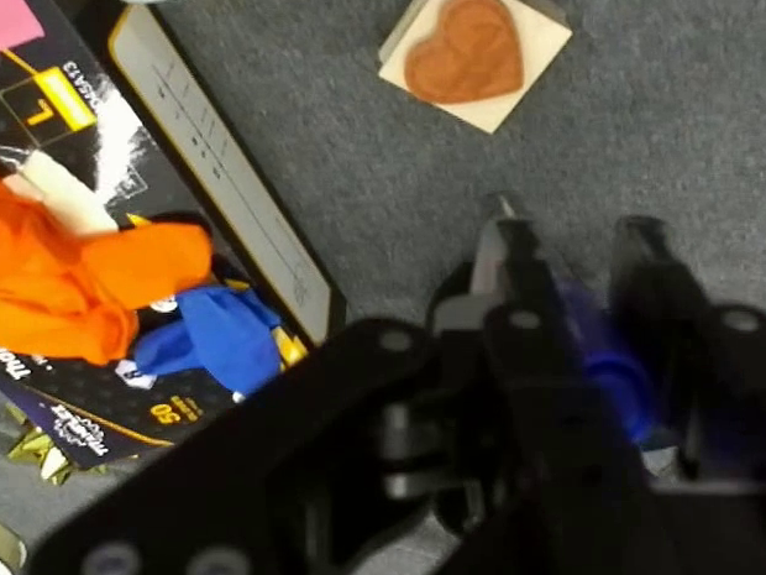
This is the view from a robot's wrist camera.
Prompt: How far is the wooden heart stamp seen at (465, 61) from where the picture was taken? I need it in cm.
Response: 33.1

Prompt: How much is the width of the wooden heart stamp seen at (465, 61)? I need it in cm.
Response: 4.1

